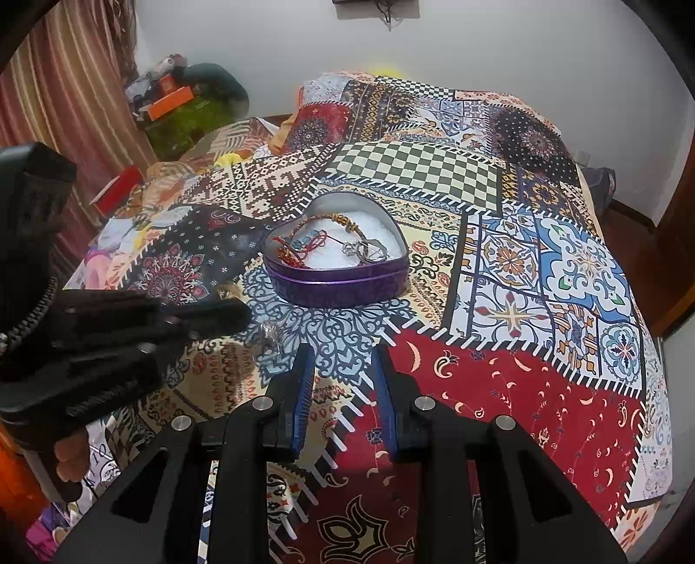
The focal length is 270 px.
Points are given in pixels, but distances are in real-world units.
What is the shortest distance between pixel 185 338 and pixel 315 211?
0.140 metres

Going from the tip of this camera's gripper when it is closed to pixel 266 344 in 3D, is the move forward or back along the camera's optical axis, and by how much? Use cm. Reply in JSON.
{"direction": "forward", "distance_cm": 3.9}

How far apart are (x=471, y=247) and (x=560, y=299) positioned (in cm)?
9.7

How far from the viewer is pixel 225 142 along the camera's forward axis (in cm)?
93.2

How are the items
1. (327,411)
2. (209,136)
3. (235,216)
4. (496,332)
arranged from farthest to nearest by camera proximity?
(209,136) > (235,216) > (496,332) > (327,411)

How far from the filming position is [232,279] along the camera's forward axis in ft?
0.761

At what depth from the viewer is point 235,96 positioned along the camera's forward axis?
1304mm

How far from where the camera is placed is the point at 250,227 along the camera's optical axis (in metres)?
0.268

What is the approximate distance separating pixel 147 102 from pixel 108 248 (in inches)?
47.47

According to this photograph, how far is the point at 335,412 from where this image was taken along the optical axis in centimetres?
12.5

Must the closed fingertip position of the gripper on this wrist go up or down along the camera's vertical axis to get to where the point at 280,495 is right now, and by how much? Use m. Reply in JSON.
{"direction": "down", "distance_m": 0.059}

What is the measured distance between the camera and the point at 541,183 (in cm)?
27.3

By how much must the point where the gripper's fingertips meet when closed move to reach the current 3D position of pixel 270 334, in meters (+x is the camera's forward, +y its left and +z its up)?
(0.044, 0.046, 0.005)

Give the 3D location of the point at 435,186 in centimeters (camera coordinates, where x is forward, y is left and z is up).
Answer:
(27.1, -10.8, 11.2)

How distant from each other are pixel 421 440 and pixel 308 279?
120 millimetres

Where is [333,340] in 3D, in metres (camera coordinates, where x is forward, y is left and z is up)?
(0.162, 0.003, -0.033)

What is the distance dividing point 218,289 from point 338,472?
0.186 metres

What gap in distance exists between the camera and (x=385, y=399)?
86 mm

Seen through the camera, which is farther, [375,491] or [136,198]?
[136,198]

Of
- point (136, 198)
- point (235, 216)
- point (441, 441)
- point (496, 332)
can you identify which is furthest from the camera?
point (136, 198)

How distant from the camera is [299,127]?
0.589m

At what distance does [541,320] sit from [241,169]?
0.393 meters

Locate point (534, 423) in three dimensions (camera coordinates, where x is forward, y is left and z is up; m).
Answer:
(0.108, -0.113, -0.078)

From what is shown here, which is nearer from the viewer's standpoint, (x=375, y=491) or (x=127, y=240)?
(x=375, y=491)

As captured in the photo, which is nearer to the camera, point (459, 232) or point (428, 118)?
point (459, 232)

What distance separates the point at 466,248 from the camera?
0.217m

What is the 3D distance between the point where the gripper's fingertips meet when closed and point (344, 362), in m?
0.024
